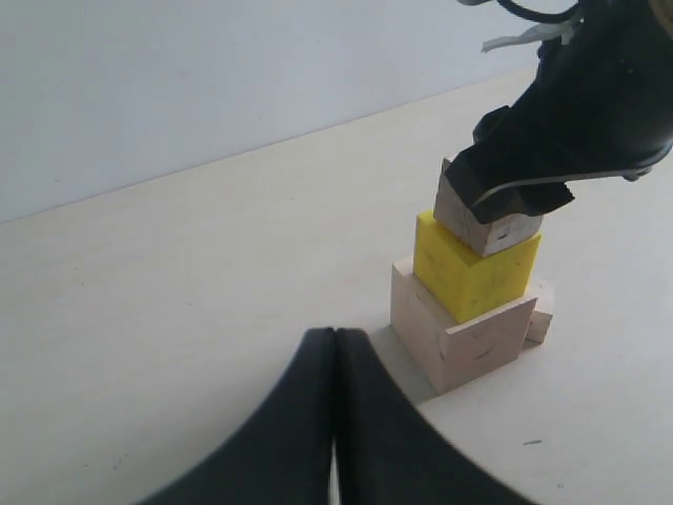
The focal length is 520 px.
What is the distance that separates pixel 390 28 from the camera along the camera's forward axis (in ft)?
2.24

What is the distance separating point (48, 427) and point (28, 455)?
23 mm

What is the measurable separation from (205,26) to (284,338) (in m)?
0.35

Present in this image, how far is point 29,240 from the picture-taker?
1.906ft

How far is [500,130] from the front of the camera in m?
0.28

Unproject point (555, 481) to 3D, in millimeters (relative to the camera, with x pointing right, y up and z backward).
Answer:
(154, -175, -364)

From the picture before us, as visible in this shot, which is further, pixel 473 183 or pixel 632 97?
pixel 473 183

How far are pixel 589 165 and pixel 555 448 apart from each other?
0.752ft

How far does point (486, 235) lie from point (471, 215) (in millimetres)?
16

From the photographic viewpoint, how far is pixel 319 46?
0.65m

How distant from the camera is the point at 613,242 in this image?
0.53 metres

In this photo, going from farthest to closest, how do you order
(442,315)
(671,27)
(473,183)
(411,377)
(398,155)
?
(398,155) > (411,377) > (442,315) > (473,183) > (671,27)

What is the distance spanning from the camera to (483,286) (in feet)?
1.15

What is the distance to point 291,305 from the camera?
493 millimetres

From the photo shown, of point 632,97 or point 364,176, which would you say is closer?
point 632,97

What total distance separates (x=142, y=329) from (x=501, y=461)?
32.3 centimetres

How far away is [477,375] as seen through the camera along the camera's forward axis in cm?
42.4

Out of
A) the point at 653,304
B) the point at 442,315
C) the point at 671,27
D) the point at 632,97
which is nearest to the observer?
the point at 671,27

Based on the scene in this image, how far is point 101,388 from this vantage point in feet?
1.43

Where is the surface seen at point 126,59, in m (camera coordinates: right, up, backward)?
(-0.224, 0.183, -0.563)

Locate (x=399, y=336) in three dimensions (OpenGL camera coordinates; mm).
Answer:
(57, -95, -459)

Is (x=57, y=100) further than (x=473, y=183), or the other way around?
(x=57, y=100)

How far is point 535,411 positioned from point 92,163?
0.54m
